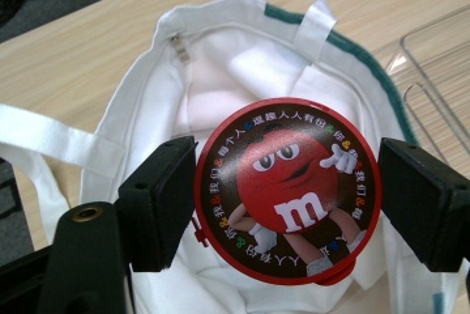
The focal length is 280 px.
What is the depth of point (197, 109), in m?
0.264
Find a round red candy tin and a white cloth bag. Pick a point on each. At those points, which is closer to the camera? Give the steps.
Round red candy tin: pixel (286, 183), depth ≈ 9.0 cm
White cloth bag: pixel (239, 52), depth ≈ 25.6 cm
Comparison: 9.0 < 25.6
Closer: round red candy tin
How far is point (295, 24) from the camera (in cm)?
22.2
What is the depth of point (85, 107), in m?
0.306
